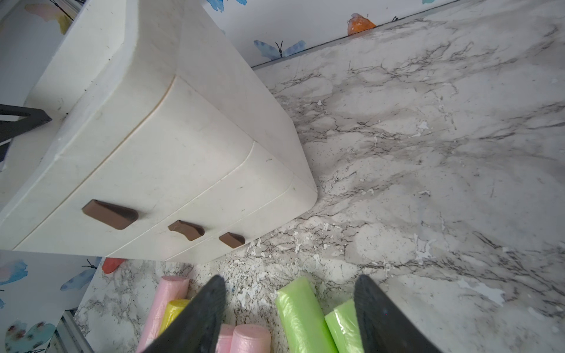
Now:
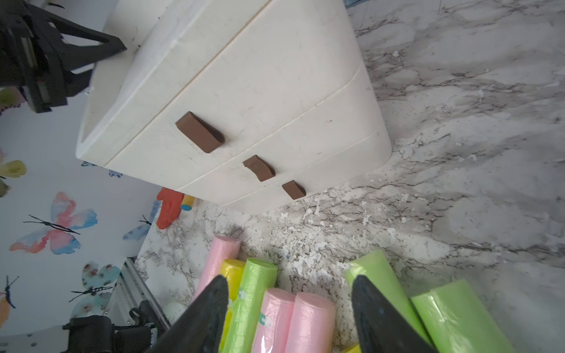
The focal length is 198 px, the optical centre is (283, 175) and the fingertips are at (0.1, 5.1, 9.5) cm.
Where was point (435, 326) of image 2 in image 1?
[338, 340]
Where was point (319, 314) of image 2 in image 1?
[252, 344]
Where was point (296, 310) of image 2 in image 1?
[233, 344]
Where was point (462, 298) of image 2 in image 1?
[354, 312]
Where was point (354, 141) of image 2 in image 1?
[272, 197]
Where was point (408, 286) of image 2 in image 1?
[328, 306]
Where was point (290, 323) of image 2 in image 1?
out of view
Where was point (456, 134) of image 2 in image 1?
[360, 171]
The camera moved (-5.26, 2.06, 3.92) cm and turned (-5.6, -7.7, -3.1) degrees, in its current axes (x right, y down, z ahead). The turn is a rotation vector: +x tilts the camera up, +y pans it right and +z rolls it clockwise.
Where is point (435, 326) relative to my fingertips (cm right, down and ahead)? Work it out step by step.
Same point in image 1: (338, 340)
Lens distortion: small
With the camera's turn undone = (338, 340) rotated by (5.6, 7.7, 3.1) degrees = (354, 319)
Parallax in x = 354 - 435 = -81 px
Pixels from centre = 354 - 283 = 71 px
Depth = (focal length · move right - pixels from centre · move ahead) / parallax = (198 · (-5.26) - 71 · 3.92) / (-81) = (-1041.48 - 278.32) / (-81) = -1319.8 / (-81) = 16.3 cm
Right of the camera ≈ 12.5 cm
Down from the camera ≈ 11.6 cm
Offset = (right, down, depth) - fingertips = (12.5, 11.6, 16.3) - (0.1, 5.1, 9.5) = (12.4, 6.5, 6.8) cm
Is that point where the fingertips would close? no
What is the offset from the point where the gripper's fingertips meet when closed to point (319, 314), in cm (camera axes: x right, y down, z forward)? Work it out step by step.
Same point in image 1: (252, 344)
Lens distortion: small
With the camera's turn undone = (252, 344) rotated by (5.6, 7.7, 3.1) degrees = (272, 310)
Parallax in x = 272 - 319 = -47 px
Pixels from centre = 272 - 283 = -11 px
Depth = (focal length · move right - pixels from centre · move ahead) / parallax = (198 · (-5.26) - (-11) · 3.92) / (-47) = (-1041.48 - (-43.12)) / (-47) = -998.36 / (-47) = 21.2 cm
Right of the camera ≈ 3.8 cm
Down from the camera ≈ 13.9 cm
Offset = (right, down, depth) - fingertips = (3.8, 13.9, 21.2) - (0.1, 5.1, 9.5) = (3.7, 8.8, 11.7) cm
Is that point where the fingertips would close? no
